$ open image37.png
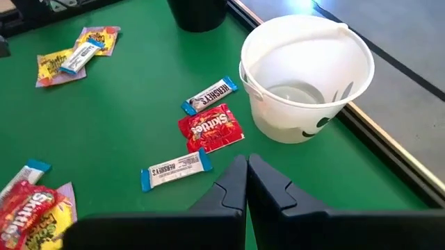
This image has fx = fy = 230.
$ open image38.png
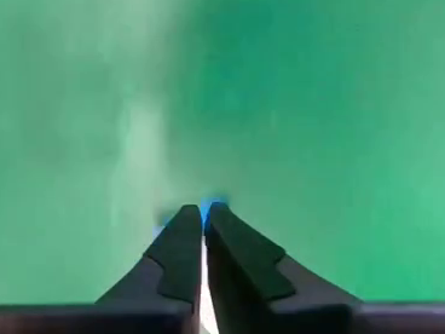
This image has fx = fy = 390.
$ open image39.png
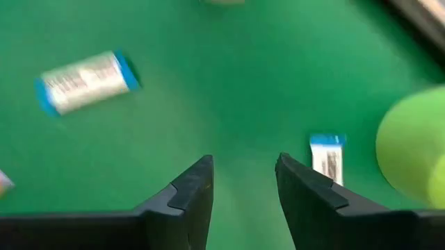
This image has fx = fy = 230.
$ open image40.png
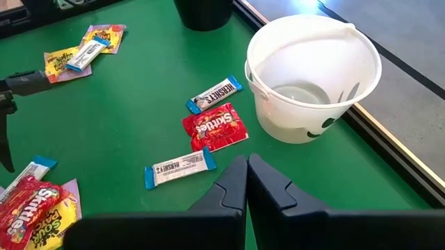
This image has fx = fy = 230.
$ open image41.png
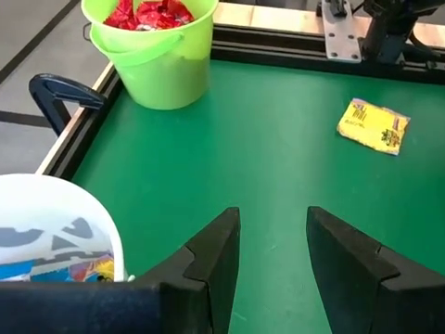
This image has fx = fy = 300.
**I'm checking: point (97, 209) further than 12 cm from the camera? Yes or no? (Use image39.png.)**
Yes

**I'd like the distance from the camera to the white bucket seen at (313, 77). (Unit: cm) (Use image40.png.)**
Roughly 35.2 cm

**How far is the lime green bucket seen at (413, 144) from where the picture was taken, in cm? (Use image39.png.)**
Roughly 18.6 cm

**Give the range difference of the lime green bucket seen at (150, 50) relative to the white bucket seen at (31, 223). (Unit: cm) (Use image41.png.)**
Roughly 8.4 cm

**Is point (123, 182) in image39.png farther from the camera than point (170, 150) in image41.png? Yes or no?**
No

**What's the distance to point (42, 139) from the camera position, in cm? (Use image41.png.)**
Roughly 151.7 cm

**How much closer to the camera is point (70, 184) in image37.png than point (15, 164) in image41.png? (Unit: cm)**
113.4 cm

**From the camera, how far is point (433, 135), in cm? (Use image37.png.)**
Roughly 127.8 cm

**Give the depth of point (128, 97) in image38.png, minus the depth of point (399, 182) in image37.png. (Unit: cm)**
-15.4 cm

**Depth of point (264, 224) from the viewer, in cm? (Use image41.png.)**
Roughly 29.6 cm

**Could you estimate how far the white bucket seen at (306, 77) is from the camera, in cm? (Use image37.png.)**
Roughly 35.5 cm

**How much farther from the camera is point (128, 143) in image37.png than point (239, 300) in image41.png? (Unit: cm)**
7.8 cm

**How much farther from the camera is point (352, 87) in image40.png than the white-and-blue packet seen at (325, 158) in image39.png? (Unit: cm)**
7.0 cm

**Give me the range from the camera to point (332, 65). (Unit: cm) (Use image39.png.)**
Roughly 22.3 cm

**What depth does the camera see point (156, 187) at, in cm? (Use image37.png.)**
Roughly 29.9 cm

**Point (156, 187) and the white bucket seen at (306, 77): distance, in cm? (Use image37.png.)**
Roughly 27.5 cm

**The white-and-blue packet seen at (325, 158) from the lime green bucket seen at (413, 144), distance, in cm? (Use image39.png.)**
Roughly 6.9 cm

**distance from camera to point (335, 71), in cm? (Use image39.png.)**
Roughly 22.3 cm

